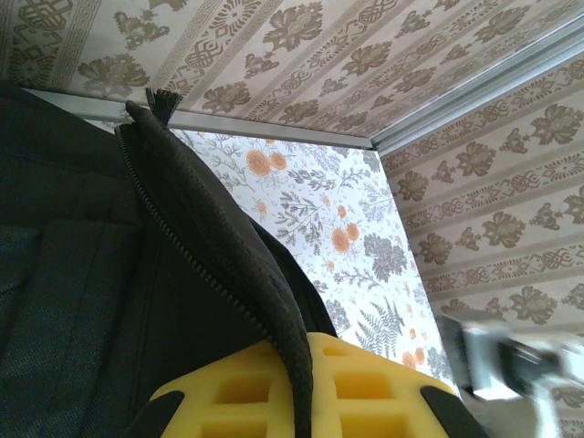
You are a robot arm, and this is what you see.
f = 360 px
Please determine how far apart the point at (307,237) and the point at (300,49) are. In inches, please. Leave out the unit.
9.8
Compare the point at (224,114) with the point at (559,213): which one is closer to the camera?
point at (224,114)
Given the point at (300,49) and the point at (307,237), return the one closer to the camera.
point at (300,49)
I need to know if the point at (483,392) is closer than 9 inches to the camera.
Yep.
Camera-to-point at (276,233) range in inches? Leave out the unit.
19.0
